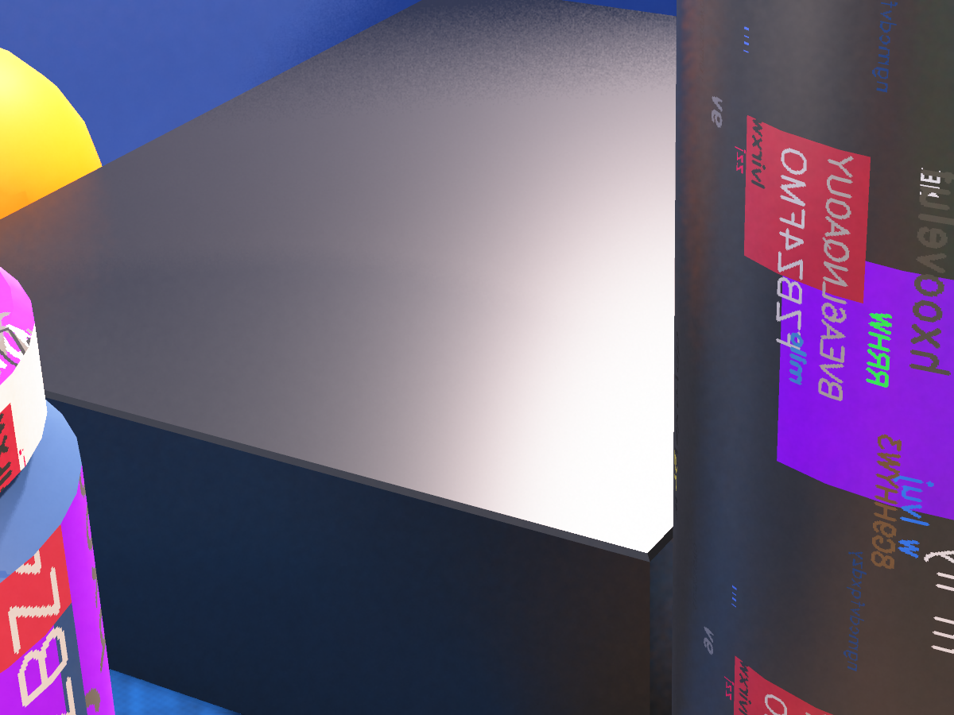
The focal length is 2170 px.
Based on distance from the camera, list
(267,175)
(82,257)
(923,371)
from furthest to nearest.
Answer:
(267,175) → (82,257) → (923,371)

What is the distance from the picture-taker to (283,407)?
1.124 feet

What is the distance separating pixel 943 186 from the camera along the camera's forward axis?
0.683 feet

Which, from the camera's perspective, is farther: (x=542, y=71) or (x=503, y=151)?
(x=542, y=71)

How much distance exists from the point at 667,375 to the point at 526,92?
13.8 cm

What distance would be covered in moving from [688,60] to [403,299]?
14.8 cm

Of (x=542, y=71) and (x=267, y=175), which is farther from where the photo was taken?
(x=542, y=71)

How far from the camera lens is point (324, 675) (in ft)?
1.12

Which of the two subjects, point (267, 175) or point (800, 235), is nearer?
point (800, 235)

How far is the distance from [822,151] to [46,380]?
175 mm

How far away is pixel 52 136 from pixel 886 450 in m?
0.26

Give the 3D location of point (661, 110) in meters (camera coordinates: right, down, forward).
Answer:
(0.039, -0.052, 0.457)

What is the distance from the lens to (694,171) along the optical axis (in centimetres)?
23.9

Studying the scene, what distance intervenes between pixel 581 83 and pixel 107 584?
0.563ft

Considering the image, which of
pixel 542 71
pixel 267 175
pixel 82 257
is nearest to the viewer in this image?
pixel 82 257

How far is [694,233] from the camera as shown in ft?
0.79

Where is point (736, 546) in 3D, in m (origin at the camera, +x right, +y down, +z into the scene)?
(0.030, 0.021, 0.247)

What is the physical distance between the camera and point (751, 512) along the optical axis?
0.24 meters

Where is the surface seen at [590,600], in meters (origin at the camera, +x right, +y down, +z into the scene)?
(0.016, 0.035, 0.308)

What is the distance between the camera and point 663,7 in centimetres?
67.9

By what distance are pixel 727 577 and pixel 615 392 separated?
0.10 m

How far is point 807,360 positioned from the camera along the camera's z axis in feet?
0.74

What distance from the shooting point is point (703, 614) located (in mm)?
259
